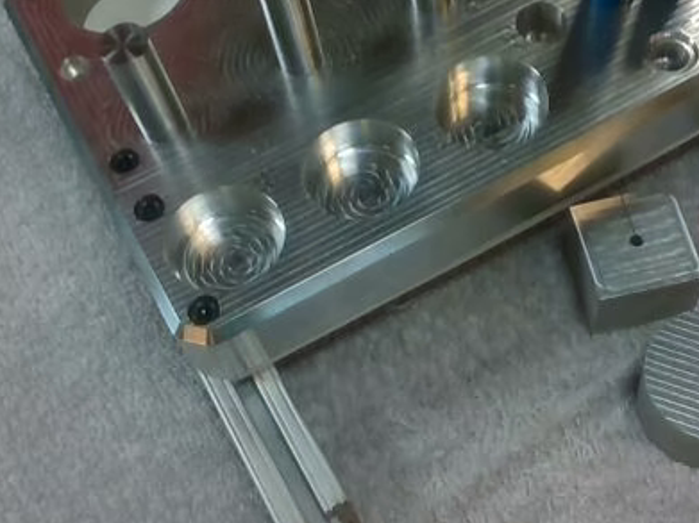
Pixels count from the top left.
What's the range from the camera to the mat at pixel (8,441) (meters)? That's 0.410 meters.
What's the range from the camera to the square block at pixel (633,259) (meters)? That's 0.378 meters.
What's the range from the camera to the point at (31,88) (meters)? That's 0.490 meters.
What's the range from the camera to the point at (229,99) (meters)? That's 0.399 meters.
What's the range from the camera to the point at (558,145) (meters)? That's 0.372 meters.
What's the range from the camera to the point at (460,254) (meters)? That's 0.389 meters.
